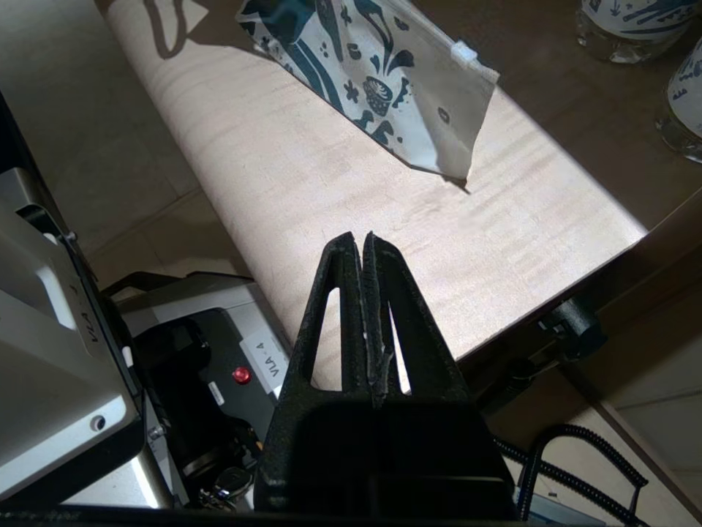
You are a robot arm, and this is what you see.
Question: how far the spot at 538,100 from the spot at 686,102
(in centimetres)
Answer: 8.2cm

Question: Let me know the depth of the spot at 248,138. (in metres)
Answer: 0.330m

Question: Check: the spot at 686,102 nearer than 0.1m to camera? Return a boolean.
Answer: False

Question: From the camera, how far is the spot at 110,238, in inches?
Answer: 46.9in

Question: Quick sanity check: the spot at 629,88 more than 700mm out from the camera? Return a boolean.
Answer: False

